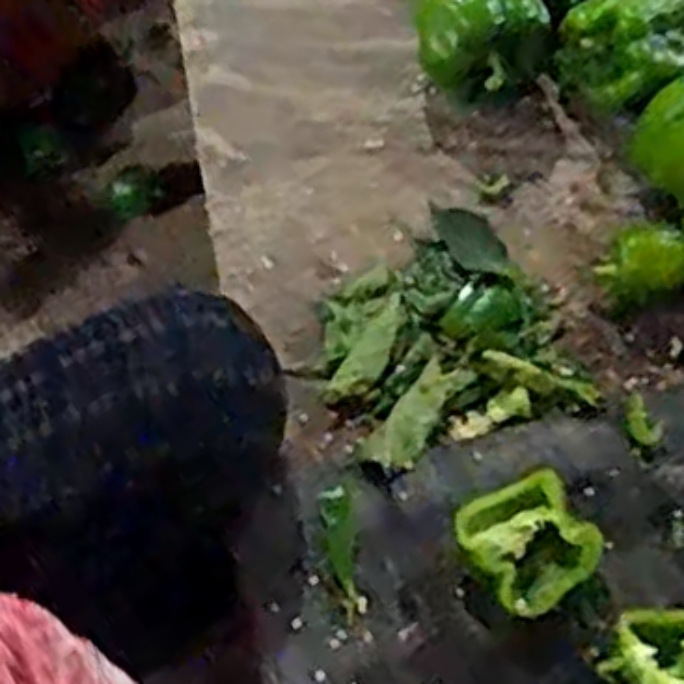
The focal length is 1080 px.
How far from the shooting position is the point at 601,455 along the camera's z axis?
55.2cm

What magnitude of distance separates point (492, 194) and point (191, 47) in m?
0.216

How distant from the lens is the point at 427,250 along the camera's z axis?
24.27 inches

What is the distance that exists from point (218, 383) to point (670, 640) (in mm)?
222

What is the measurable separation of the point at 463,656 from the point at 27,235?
64.3 centimetres

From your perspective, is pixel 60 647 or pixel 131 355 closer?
pixel 60 647

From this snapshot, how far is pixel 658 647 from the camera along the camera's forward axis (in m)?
0.483

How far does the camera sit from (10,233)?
0.981 metres

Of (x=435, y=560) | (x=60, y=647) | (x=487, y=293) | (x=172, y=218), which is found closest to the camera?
(x=60, y=647)

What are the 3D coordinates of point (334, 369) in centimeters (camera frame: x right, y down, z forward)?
(-0.4, 1.4, 57.1)

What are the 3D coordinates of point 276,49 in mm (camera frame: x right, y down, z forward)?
(-42, -191, 693)

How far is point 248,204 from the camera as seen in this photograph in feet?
2.053

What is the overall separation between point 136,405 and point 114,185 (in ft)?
2.017

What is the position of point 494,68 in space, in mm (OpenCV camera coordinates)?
(91, -163, 638)

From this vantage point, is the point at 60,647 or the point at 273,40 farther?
the point at 273,40

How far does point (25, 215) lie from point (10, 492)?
59.9 cm

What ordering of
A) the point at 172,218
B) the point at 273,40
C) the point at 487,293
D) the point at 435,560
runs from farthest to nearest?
the point at 172,218, the point at 273,40, the point at 487,293, the point at 435,560

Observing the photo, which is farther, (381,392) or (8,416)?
(381,392)

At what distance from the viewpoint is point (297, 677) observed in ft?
1.592

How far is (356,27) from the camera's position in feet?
2.326

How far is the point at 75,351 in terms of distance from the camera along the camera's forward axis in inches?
17.94

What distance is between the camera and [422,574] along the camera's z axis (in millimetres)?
515

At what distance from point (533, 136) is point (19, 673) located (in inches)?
18.96
